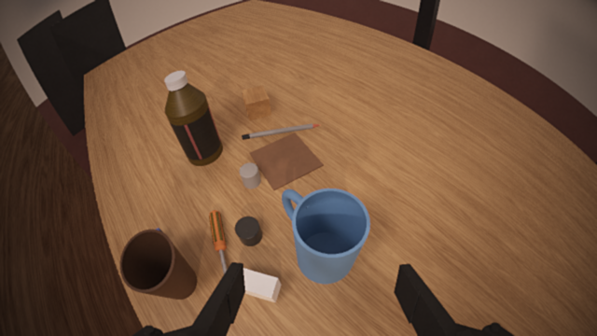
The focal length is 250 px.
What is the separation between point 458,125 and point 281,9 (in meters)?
0.863

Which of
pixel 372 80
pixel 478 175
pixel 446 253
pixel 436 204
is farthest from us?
pixel 372 80

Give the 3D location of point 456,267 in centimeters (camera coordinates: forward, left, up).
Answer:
(26.0, -20.2, -12.7)

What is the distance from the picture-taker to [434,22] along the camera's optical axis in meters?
1.574

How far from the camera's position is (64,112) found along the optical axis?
1.605m

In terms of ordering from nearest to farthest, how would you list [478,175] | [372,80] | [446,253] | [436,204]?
[446,253] < [436,204] < [478,175] < [372,80]

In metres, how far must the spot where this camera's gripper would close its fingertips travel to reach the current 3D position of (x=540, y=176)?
0.514

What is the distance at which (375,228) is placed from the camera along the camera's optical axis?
0.306 m

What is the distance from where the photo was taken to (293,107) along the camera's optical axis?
46.7cm

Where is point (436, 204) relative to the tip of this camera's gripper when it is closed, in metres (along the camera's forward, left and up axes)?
(0.193, -0.184, 0.009)

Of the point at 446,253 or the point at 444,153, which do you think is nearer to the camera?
the point at 446,253

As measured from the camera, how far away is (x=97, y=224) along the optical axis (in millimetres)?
802

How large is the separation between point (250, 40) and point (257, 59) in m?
0.157

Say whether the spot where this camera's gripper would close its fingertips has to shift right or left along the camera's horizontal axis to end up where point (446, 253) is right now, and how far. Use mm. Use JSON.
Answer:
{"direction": "right", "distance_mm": 178}

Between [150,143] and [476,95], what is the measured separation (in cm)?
74.2

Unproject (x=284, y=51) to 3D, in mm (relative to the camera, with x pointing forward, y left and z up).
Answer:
(631, 39, 314)

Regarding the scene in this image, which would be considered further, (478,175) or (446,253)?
(478,175)

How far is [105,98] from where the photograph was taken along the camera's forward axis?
56.9 cm

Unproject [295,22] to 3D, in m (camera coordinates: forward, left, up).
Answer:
(0.793, 0.008, 0.515)

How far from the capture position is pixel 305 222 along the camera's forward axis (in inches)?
10.20

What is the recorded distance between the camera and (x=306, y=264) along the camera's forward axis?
0.756 feet

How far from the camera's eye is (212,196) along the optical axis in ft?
1.138

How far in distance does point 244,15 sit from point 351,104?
750mm

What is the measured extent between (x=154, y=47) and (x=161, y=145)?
62.6cm

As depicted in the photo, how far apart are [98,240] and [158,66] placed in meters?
0.688

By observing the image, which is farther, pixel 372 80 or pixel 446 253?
pixel 372 80

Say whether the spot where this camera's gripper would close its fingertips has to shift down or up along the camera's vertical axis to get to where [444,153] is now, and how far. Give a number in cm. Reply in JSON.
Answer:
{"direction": "up", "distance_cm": 8.7}
